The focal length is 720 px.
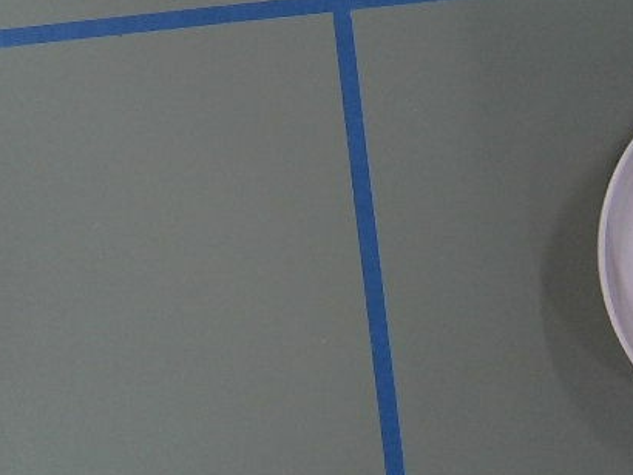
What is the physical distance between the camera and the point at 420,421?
0.395 meters

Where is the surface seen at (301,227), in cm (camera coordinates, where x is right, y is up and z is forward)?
(-0.8, 0.6, 39.1)

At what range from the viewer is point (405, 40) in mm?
396

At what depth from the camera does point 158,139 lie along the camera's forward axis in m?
0.386

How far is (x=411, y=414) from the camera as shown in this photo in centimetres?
39.4

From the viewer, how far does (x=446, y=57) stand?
1.304ft

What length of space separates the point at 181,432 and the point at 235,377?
1.63 inches

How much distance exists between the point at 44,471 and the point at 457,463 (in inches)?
8.71

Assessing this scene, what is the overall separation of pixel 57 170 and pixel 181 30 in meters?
0.103

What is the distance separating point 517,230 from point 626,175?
2.37 inches

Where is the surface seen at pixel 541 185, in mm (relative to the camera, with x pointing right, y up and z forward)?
(121, 28, 400)

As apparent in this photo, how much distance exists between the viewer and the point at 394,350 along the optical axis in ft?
1.293

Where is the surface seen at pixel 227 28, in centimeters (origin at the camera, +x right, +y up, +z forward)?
(-4.9, 11.6, 38.9)

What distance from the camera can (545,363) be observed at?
0.399 meters

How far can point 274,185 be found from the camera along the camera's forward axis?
390 mm

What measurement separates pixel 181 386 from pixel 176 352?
1.8 centimetres

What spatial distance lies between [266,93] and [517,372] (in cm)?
20.3

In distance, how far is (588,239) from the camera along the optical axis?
401 millimetres
